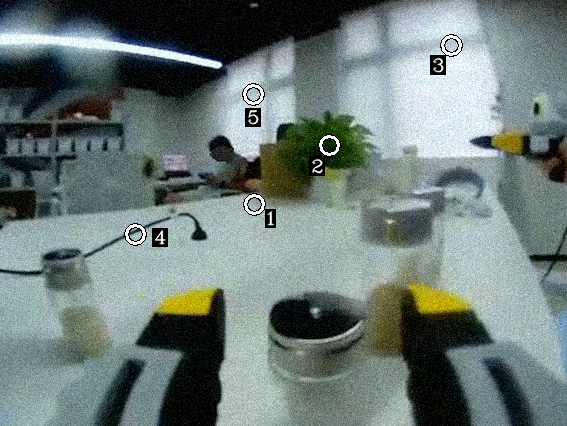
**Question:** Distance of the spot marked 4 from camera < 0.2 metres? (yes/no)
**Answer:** No

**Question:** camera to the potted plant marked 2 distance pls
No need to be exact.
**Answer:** Estimated at 1.0 metres.

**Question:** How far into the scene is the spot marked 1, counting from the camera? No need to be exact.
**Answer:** Looks like 1.1 metres.

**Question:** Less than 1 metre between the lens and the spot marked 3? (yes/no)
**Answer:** No

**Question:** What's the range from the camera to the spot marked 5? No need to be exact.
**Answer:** Roughly 3.7 metres.

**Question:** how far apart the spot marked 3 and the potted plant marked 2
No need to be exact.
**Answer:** It's about 2.0 metres.

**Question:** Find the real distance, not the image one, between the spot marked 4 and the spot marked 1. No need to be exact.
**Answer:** About 0.6 metres apart.

